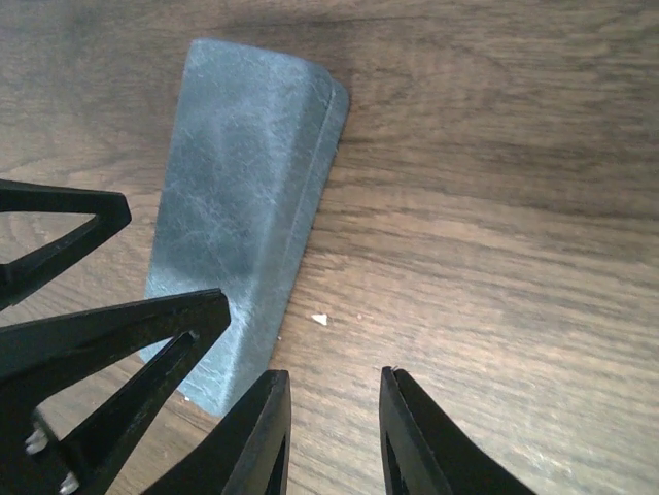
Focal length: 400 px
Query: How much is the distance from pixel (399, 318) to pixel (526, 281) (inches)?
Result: roughly 2.1 in
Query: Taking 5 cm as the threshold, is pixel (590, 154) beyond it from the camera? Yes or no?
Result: yes
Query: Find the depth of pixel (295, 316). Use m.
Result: roughly 0.198 m
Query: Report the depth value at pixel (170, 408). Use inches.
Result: roughly 10.1 in
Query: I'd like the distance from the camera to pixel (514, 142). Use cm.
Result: roughly 14.1 cm
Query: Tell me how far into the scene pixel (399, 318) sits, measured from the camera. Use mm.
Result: roughly 170 mm
